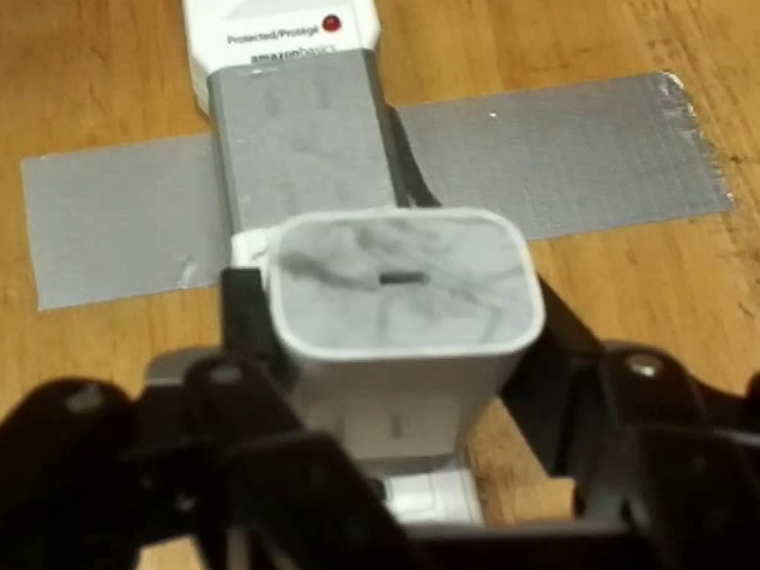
Verify: width of the white charger block > 0.81 inches? -> yep
I'd like the distance from the camera to the white charger block. A rough figure will do. -> The white charger block sits about 6 inches away.
